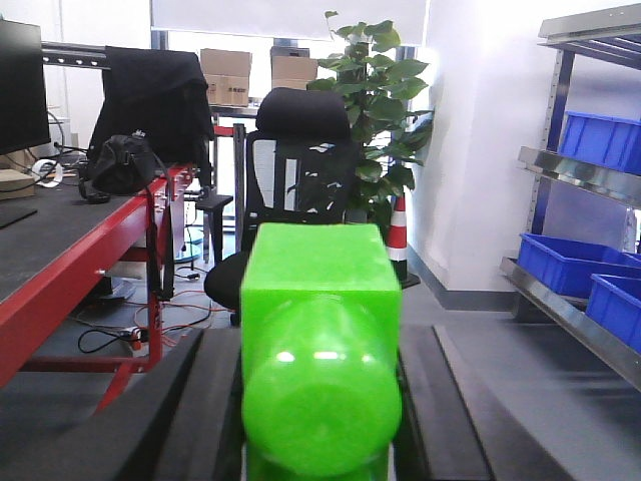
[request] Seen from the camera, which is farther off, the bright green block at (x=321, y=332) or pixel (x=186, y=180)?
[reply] The farther one is pixel (x=186, y=180).
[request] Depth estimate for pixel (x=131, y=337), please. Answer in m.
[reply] It's roughly 2.016 m from the lens.
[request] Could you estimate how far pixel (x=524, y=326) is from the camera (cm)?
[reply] Estimated at 236.3 cm.
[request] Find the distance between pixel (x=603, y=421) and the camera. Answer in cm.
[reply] Maybe 173.0 cm.
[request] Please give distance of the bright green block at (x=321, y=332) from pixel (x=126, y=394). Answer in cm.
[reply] ~3.6 cm
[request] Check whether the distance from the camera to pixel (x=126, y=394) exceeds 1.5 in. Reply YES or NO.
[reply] YES.
